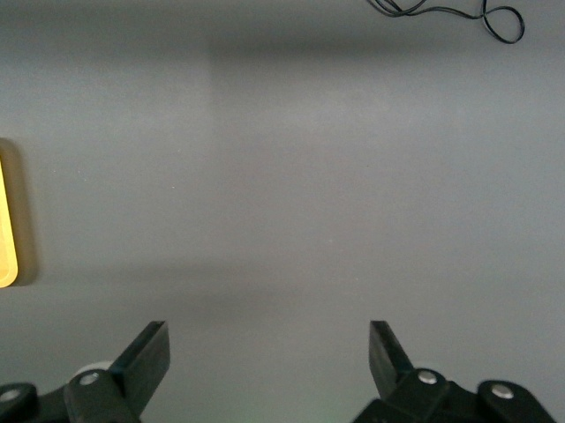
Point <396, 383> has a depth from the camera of 0.11 metres.
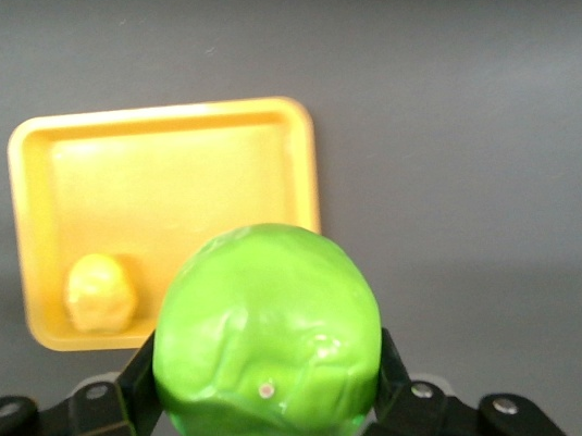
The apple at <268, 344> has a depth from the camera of 0.12 metres.
